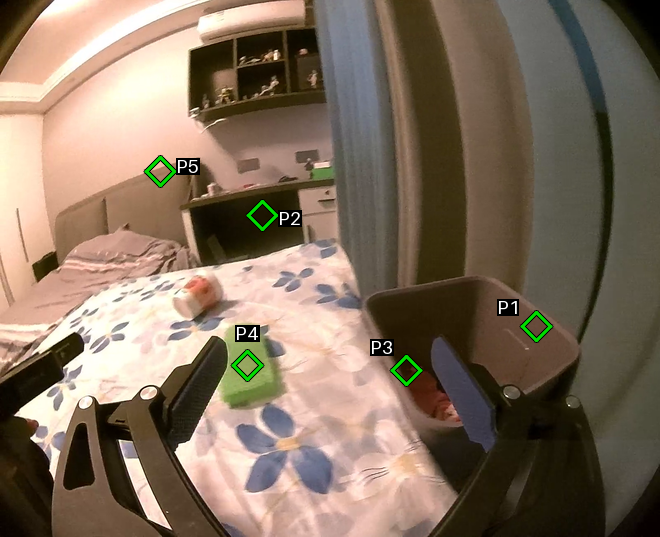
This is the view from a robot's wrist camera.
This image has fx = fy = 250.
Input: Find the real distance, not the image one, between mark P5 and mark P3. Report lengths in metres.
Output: 2.070
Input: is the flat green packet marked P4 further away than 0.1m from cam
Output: Yes.
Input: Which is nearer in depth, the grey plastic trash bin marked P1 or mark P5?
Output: grey plastic trash bin marked P1
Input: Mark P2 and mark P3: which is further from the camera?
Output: mark P2
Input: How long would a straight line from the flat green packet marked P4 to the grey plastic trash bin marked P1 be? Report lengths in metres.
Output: 0.373
